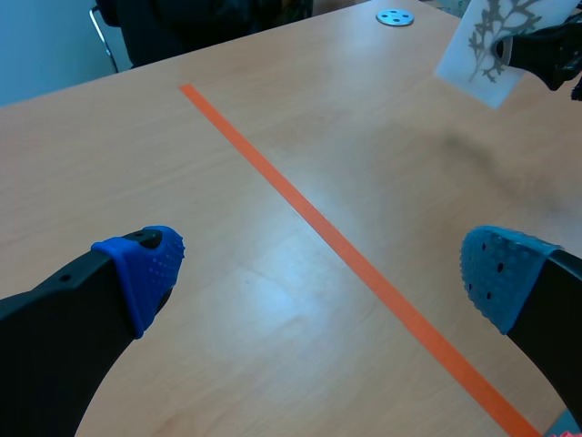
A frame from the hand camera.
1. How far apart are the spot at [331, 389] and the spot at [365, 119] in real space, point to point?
I get 367 mm.
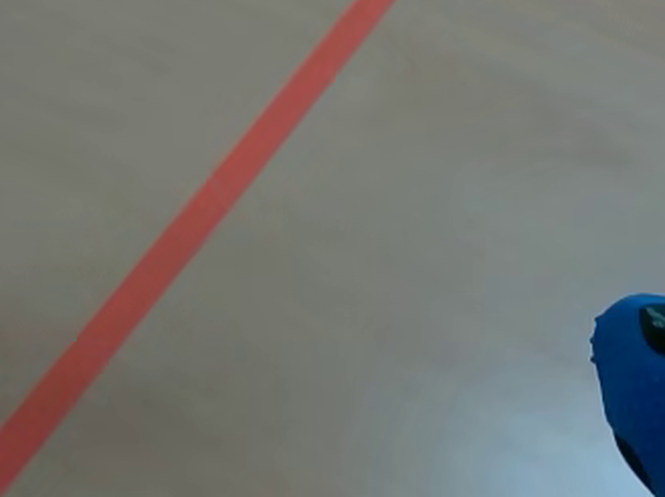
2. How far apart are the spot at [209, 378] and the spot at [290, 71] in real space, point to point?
I get 181 mm.
